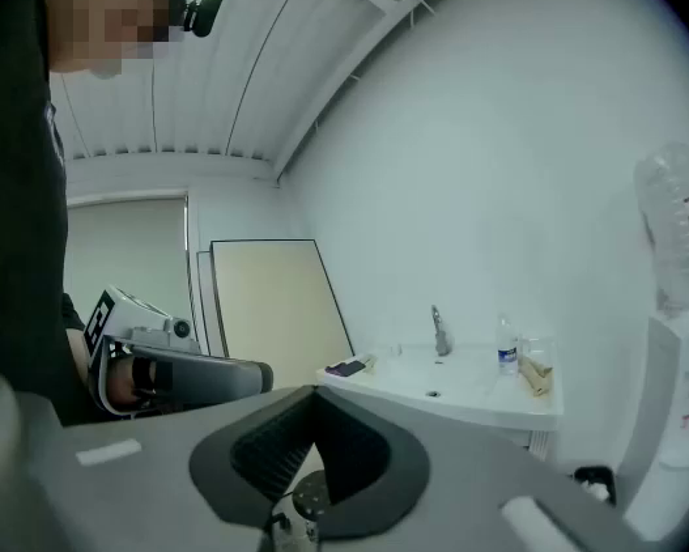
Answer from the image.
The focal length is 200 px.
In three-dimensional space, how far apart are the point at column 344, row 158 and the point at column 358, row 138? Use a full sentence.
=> The straight-line distance between the point at column 344, row 158 and the point at column 358, row 138 is 0.19 m.
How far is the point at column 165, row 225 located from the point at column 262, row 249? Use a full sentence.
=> The actual distance between the point at column 165, row 225 and the point at column 262, row 249 is close to 1.06 m.
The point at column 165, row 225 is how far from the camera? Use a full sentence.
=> Along the camera's viewing axis, the point at column 165, row 225 is 1.40 m out.
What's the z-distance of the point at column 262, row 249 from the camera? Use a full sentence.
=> The range from the camera to the point at column 262, row 249 is 1.44 m.
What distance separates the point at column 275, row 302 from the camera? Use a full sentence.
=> The z-distance from the camera to the point at column 275, row 302 is 1.32 m.
